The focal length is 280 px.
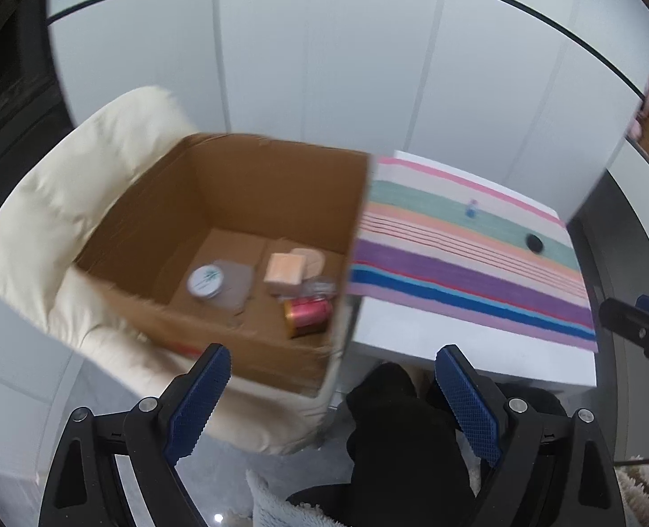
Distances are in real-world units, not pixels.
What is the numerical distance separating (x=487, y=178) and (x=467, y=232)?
28.06 inches

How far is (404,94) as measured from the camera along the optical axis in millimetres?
872

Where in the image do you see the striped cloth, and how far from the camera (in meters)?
(468, 278), 0.444 meters

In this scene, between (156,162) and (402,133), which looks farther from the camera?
(402,133)

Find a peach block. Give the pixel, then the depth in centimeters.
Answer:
(285, 269), 40.2 centimeters

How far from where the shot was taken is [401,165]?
2.081 feet

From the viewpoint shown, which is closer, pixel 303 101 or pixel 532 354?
pixel 532 354

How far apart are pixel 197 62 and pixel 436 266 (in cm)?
117.6

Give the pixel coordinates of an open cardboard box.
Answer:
[155,238]

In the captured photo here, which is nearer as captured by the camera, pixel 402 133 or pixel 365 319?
pixel 365 319

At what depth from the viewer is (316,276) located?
0.456 m

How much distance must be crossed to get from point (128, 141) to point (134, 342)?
1.203 feet

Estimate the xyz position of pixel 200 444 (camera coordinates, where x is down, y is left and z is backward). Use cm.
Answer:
(51.8, 36.5, -60.6)

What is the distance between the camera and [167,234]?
39.4cm

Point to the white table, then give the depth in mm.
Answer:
(423, 341), 375 mm

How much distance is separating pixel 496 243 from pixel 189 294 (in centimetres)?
61.3

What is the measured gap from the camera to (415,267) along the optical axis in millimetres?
451

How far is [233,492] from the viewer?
531 mm

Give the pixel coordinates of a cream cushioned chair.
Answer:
(44, 220)

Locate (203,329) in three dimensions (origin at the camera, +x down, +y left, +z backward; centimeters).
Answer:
(5.1, 9.6, -19.8)

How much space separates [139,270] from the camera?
1.111 feet

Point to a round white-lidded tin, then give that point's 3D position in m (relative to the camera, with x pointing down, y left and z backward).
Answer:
(205, 282), at (0.028, 0.185, -0.399)

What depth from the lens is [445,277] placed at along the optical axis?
442mm
